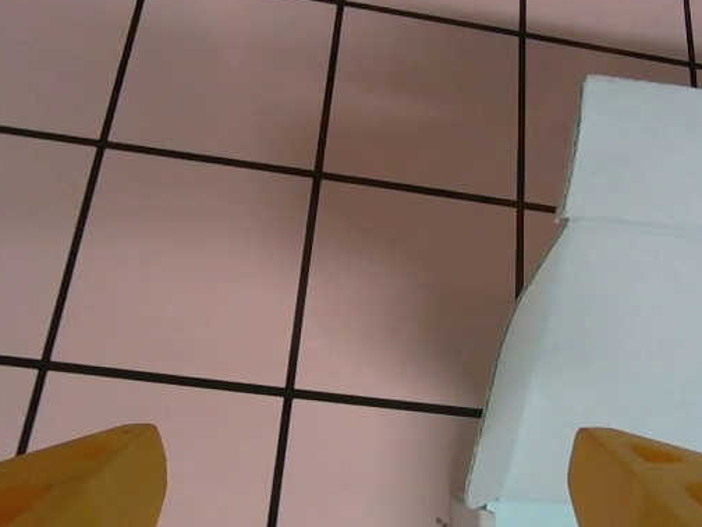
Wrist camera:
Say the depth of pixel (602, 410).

About 18.6 cm.

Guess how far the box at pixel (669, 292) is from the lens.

About 16.6 cm.

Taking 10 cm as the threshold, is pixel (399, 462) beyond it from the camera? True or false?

True.

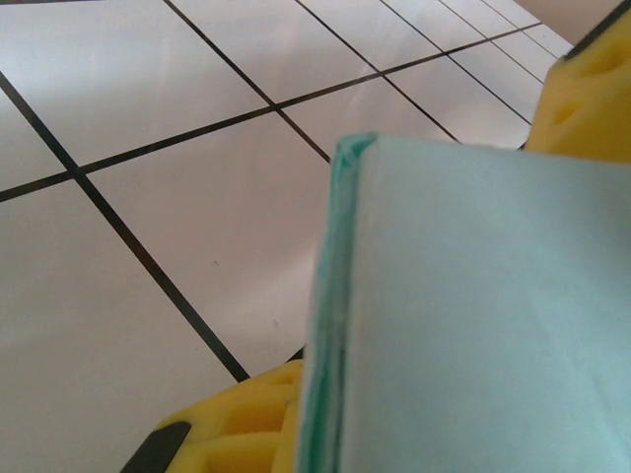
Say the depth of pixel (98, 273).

About 12.1 cm.

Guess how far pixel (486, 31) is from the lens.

About 39.9 cm.

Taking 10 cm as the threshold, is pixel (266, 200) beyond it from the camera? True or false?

True.

